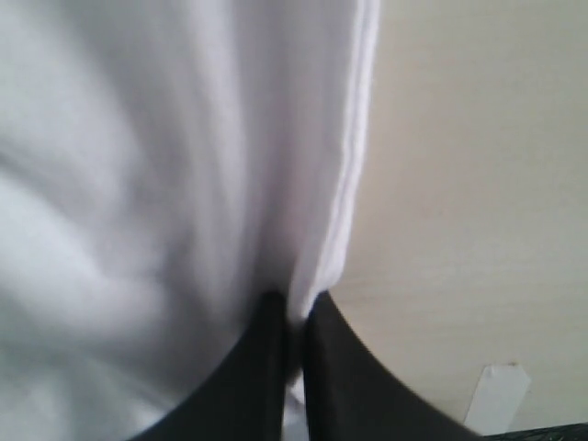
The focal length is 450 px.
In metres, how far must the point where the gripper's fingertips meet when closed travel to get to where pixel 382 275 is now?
0.027

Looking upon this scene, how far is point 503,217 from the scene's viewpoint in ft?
0.367

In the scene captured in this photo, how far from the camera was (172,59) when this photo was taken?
89 millimetres

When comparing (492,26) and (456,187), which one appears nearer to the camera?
(492,26)

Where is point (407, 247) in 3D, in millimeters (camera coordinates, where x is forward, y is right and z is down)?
(116, 29, 12)

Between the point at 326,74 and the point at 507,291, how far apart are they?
8.2cm

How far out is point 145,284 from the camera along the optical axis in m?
0.119

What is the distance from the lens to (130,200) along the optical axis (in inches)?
4.18

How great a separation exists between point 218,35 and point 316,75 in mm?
21

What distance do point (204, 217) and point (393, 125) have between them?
0.163 ft

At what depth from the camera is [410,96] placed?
0.297ft

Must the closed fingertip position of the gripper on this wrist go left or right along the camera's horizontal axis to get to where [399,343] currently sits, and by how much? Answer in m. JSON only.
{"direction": "right", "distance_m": 0.033}

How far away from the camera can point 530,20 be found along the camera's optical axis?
0.081m

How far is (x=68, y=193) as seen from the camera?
0.102 m

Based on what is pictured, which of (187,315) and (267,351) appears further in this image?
(187,315)

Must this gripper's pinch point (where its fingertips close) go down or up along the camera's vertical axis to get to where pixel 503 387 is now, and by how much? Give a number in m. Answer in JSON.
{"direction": "down", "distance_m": 0.032}

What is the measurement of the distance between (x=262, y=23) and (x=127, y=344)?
0.093 meters

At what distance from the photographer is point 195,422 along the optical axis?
0.204 ft

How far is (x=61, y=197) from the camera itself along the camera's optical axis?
0.102 meters

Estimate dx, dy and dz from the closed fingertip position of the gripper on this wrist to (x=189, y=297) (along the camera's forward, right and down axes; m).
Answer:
(0.002, -0.027, -0.006)

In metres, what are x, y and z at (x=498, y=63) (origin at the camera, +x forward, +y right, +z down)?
(0.087, 0.039, -0.026)

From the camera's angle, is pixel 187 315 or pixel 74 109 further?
pixel 187 315

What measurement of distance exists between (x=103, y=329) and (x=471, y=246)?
10.0 cm

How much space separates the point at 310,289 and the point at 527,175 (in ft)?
0.189

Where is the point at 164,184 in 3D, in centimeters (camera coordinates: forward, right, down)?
(10.5, -3.0, -0.4)
